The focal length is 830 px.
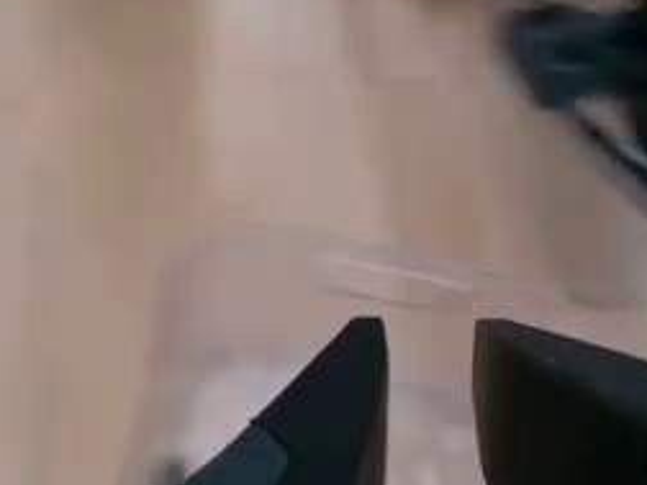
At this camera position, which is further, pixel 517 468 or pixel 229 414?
pixel 229 414

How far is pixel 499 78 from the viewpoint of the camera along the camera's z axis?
0.539 meters

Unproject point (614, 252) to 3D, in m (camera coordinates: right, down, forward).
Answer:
(0.171, 0.006, 0.484)

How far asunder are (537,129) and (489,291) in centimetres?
12.5

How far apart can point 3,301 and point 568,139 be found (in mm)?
343

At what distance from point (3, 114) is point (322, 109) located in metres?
0.181

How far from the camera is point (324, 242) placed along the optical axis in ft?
1.500

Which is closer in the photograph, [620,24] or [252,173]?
[620,24]

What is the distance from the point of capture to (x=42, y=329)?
16.07 inches

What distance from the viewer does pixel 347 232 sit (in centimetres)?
46.3

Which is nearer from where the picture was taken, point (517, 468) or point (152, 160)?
point (517, 468)

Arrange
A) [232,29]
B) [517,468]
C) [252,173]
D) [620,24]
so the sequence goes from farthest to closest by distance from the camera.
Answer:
1. [232,29]
2. [252,173]
3. [620,24]
4. [517,468]

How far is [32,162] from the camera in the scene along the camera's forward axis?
454 millimetres

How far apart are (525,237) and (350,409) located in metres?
0.417

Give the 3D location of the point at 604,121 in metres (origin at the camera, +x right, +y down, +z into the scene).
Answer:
(0.182, -0.078, 0.531)

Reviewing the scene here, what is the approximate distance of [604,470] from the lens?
0.070m

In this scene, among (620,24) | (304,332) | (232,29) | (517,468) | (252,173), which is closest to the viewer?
(517,468)

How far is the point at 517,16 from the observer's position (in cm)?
39.0

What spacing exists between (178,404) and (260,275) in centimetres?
8.1

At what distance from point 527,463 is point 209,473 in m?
0.035

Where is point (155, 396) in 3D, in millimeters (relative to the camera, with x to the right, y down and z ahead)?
(-80, 73, 400)

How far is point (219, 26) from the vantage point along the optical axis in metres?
0.523

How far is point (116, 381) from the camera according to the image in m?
0.401
